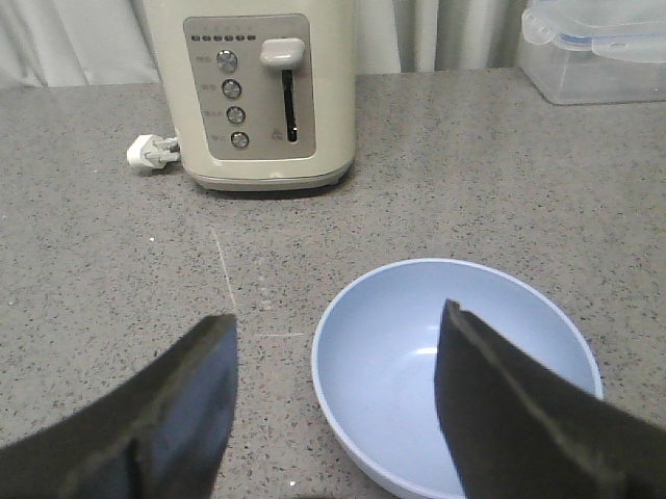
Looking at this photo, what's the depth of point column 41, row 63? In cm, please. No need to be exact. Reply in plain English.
The z-distance from the camera to point column 41, row 63 is 61 centimeters.
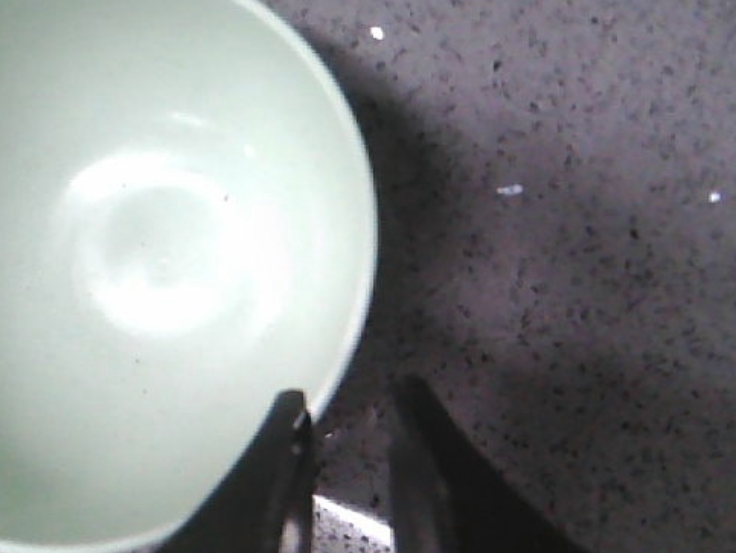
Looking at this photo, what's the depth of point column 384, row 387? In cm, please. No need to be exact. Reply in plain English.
The z-distance from the camera to point column 384, row 387 is 21 centimeters.
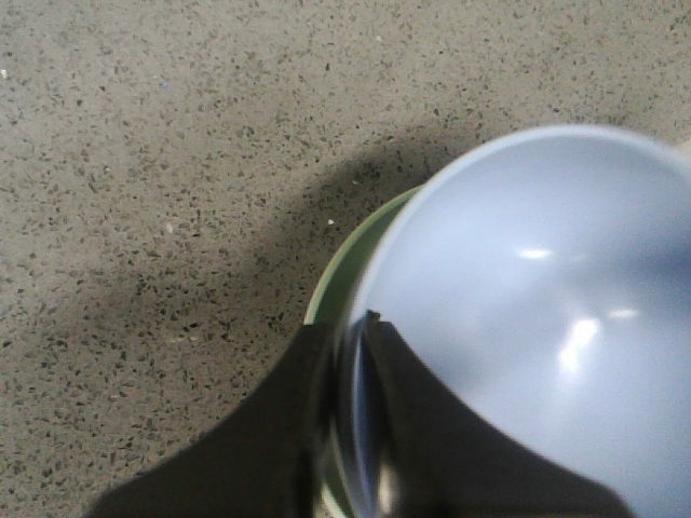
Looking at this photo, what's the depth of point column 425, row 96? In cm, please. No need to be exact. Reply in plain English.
The z-distance from the camera to point column 425, row 96 is 24 centimeters.
